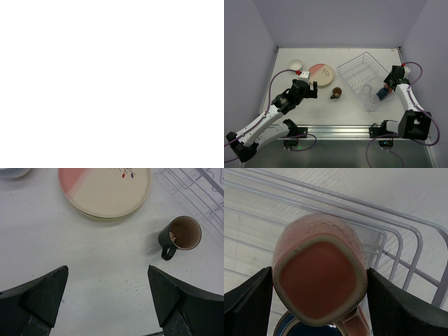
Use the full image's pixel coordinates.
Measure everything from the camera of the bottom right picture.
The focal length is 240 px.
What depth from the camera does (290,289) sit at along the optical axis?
0.120m

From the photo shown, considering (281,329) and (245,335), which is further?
(281,329)

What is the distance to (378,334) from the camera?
0.122 metres

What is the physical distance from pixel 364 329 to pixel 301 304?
0.145 ft

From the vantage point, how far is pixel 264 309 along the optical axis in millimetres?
124

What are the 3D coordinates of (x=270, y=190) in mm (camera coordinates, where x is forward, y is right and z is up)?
(239, -68, 64)

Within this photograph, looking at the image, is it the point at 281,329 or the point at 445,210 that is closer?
the point at 281,329

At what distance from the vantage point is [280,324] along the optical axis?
6.37 inches

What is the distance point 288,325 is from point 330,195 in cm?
13.8

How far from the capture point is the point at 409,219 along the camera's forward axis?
0.245 m

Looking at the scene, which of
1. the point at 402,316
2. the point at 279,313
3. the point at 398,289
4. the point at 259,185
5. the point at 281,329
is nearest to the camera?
the point at 402,316

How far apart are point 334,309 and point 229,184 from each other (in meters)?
0.187

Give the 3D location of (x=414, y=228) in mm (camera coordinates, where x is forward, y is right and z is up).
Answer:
(246, 79, 24)

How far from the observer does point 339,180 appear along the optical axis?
0.782 ft

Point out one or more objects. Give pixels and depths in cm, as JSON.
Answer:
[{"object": "salmon cup", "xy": [318, 271], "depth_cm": 12.0}]

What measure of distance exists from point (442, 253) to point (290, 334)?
177 mm

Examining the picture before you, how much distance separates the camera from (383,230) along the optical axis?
246mm

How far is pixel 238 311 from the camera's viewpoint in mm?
88
